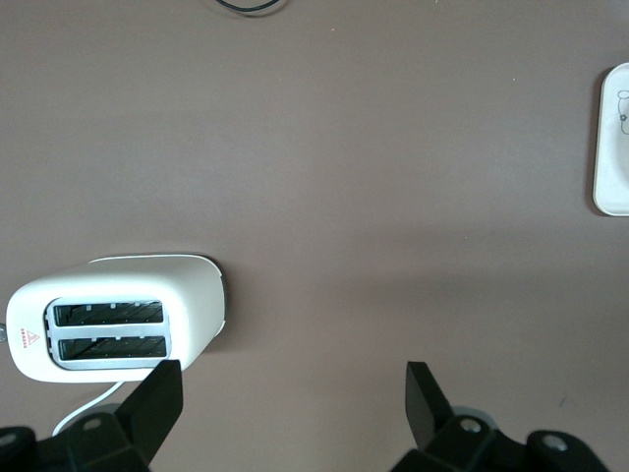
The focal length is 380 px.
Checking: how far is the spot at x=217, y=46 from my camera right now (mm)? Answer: About 556 mm
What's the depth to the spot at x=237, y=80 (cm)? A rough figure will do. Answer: About 56 cm
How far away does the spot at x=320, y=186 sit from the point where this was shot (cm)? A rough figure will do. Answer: About 57 cm
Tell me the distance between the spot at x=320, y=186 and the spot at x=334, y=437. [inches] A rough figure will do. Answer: About 16 in
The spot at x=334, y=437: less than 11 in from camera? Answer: Nope
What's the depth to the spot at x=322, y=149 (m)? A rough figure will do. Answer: About 0.57 m
